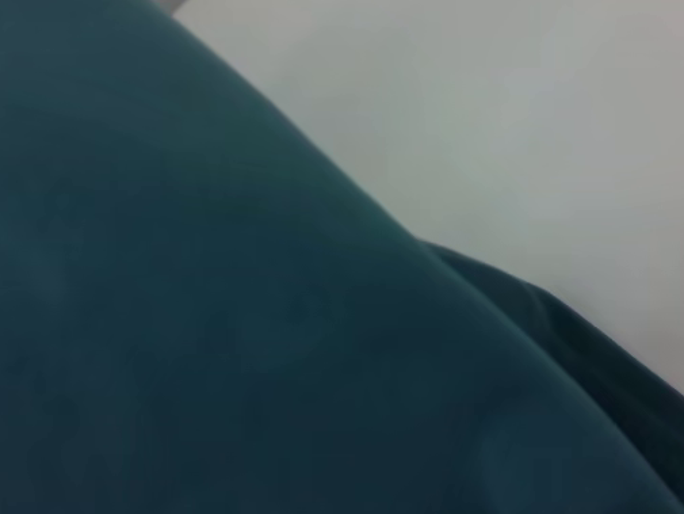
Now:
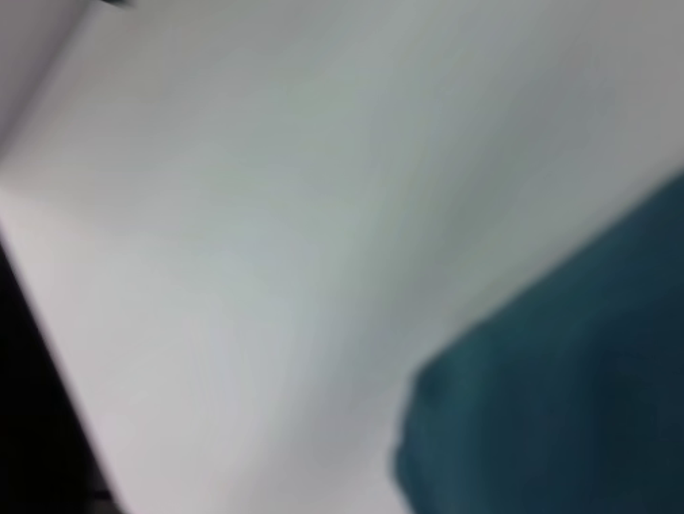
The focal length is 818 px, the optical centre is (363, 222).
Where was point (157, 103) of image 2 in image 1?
out of view
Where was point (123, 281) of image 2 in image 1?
out of view
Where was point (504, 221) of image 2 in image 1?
out of view
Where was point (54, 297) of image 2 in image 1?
out of view
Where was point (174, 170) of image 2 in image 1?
out of view
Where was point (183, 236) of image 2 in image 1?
out of view
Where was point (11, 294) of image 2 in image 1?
out of view
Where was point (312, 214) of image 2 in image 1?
out of view
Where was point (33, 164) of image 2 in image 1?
out of view
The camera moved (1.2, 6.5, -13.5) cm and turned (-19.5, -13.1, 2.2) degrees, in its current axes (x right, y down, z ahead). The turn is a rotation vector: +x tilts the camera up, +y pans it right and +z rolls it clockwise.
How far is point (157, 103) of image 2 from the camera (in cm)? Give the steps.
Match in image 1: out of view, so can't triangulate
Depth by eye ≈ 61.1 cm
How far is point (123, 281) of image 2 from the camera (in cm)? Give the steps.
Match in image 1: out of view, so can't triangulate
Depth by eye ≈ 55.5 cm
